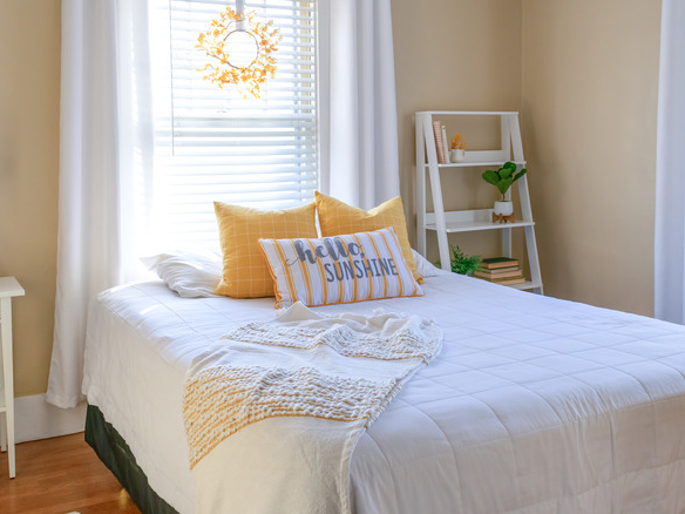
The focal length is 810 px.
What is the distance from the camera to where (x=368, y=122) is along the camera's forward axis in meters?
4.04

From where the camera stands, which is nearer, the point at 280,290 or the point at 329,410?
the point at 329,410

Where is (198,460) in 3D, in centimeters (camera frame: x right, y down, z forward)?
(-35, 50, 199)

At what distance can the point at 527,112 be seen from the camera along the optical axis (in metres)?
4.67

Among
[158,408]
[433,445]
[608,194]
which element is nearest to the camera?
[433,445]

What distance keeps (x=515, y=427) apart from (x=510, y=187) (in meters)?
2.99

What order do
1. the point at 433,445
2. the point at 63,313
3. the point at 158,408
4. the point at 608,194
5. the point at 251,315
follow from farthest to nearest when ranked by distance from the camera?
the point at 608,194 → the point at 63,313 → the point at 251,315 → the point at 158,408 → the point at 433,445

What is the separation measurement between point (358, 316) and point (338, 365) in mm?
525

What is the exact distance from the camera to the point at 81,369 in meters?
3.52

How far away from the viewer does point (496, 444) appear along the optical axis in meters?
1.81

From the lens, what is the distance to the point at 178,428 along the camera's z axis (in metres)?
2.25

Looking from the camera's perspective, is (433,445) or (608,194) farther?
(608,194)

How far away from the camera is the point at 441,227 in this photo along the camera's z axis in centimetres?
416

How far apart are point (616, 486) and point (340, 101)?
2.57 meters

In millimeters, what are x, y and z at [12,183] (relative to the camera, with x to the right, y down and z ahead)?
(-1388, -308, 3408)

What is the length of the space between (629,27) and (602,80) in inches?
11.4

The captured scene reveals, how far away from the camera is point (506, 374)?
2.10 metres

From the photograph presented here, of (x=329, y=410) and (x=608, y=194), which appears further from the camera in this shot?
(x=608, y=194)

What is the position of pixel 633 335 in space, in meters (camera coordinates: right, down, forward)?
(0.90, 0.24, 2.50)

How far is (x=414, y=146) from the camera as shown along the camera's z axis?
4391mm

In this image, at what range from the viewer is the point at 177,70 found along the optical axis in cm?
372

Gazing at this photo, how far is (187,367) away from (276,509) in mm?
734

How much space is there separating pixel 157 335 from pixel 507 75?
9.21 feet
